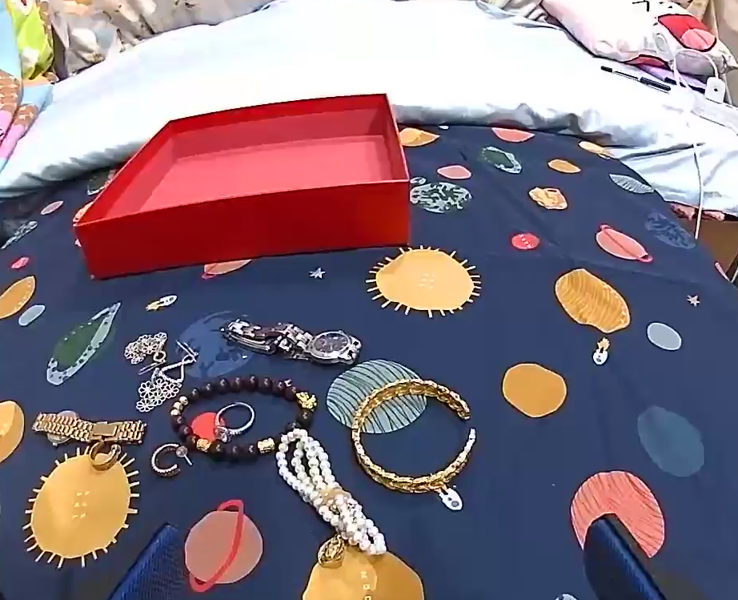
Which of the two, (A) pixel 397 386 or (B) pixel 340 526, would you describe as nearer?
(B) pixel 340 526

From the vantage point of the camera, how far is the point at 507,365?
253 millimetres

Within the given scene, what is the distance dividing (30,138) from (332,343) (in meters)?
0.633

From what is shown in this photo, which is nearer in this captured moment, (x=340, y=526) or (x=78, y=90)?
(x=340, y=526)

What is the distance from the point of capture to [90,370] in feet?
0.879

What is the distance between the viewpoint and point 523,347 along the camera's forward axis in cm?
26.3

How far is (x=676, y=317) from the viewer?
281 millimetres

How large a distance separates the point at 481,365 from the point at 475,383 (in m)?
0.013

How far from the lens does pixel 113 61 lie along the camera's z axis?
36.53 inches

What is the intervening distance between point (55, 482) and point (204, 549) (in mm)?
97

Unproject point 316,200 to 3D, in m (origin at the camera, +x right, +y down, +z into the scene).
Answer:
(-0.033, -0.064, 0.314)

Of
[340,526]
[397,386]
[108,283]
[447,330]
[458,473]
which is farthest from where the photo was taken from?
[108,283]

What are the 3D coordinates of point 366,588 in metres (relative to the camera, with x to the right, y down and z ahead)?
(-0.001, 0.108, 0.166)

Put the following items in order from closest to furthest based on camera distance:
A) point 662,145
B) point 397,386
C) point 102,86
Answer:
point 397,386, point 662,145, point 102,86

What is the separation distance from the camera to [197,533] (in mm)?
186

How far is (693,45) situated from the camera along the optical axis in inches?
32.32

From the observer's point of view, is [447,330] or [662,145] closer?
[447,330]

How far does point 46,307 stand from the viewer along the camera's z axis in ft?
1.061

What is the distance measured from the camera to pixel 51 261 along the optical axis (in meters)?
0.378

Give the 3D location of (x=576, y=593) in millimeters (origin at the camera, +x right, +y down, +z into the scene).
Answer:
(82, 111, 155)

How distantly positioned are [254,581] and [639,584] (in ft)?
0.486

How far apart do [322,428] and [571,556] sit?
12.7cm

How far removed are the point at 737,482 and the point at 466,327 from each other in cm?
17.3
